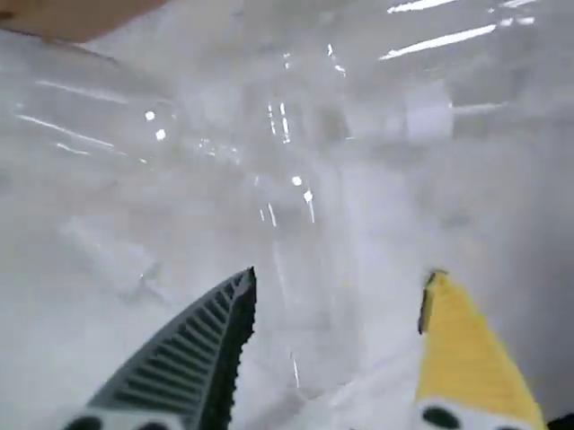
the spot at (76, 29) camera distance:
15.6 centimetres
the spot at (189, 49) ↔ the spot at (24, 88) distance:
7.4 centimetres
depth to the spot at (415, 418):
7.5 centimetres
